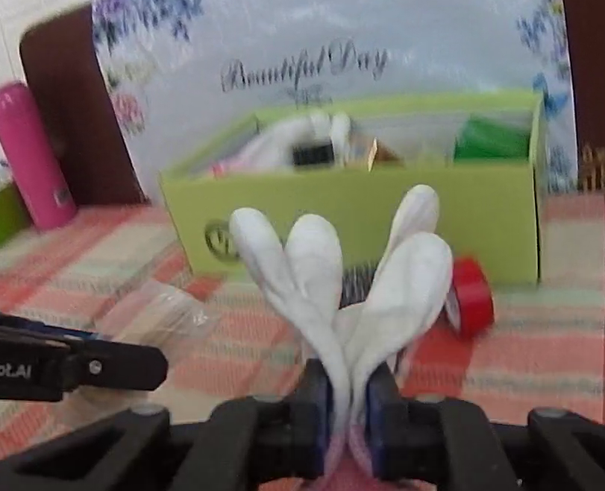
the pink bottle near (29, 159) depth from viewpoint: 630mm
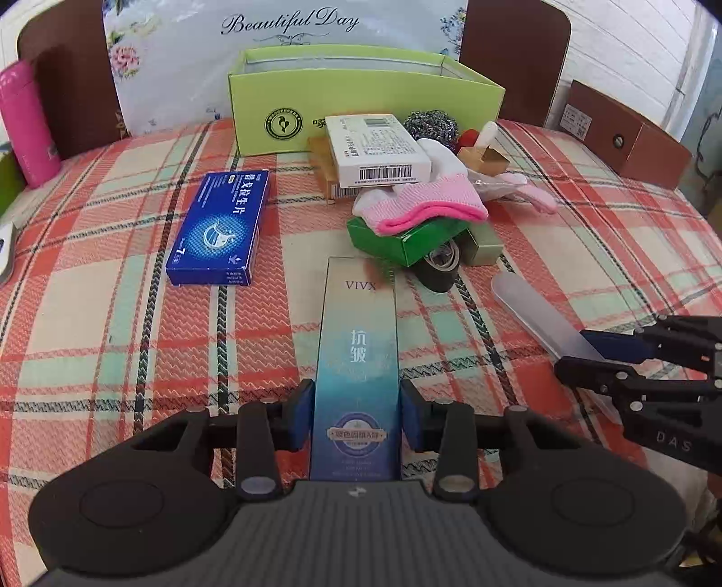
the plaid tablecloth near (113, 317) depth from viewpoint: 177mm
